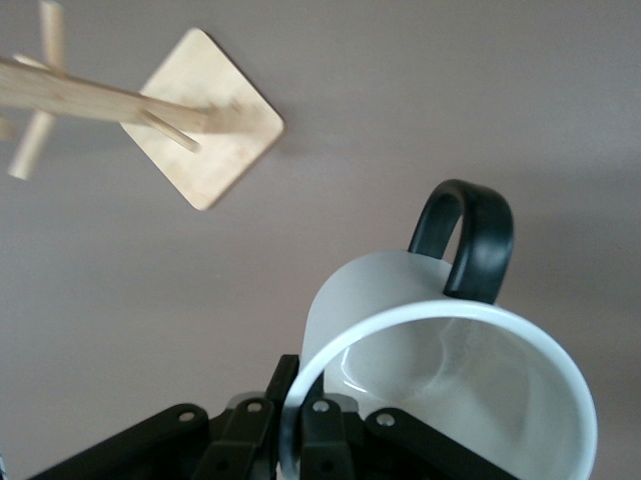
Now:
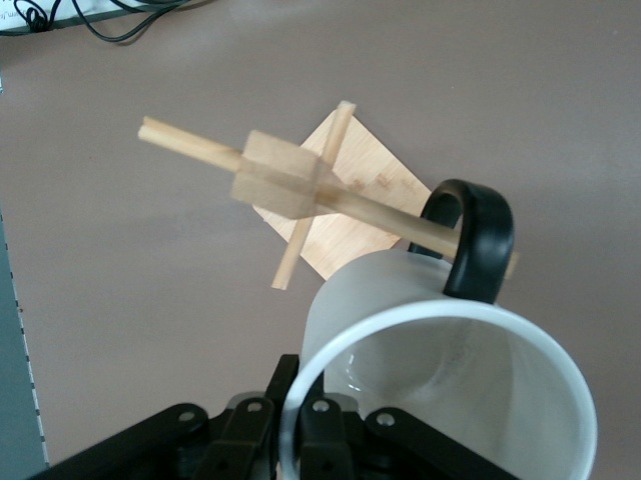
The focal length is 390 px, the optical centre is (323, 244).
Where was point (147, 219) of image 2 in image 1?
hidden
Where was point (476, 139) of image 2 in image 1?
[326, 64]
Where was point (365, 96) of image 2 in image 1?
[225, 18]
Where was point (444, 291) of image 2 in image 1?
on the gripper
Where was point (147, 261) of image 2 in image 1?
[36, 174]
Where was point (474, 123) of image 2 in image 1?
[324, 47]
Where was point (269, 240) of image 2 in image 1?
[139, 159]
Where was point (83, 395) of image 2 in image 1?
out of view
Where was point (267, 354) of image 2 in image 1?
[141, 265]
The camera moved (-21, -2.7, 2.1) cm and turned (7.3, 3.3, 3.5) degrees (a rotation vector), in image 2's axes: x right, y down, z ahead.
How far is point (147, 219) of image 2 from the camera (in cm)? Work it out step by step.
In image 1: hidden, so can't triangulate
Depth by eye: about 49.9 cm
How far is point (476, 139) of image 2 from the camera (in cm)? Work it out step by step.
In image 1: (326, 64)
Lens distortion: small
Without the rotation = (326, 64) rotated by (-7.3, -3.3, -3.5) degrees = (295, 122)
Disparity in x = 295 - 476 = -181 px
Pixels from centre = 295 - 323 = -28 px
Depth = (focal length * move right - pixels from centre * move ahead) / disparity = (390 * (-21) - (-28) * 2.1) / (-181) = (-8190 - (-58.8)) / (-181) = -8131.2 / (-181) = 44.9 cm
